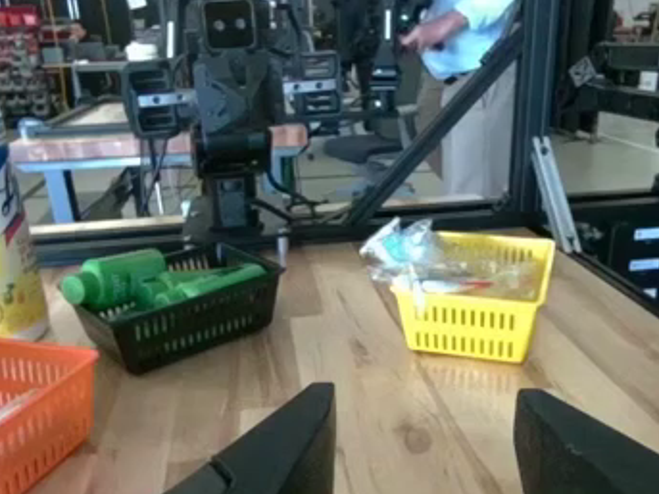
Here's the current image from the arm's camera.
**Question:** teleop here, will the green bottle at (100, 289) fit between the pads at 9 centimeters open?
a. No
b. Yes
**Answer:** b. Yes

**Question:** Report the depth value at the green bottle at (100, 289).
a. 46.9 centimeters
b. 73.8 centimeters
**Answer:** a. 46.9 centimeters

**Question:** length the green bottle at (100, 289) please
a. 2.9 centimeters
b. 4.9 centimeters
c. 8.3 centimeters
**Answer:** c. 8.3 centimeters

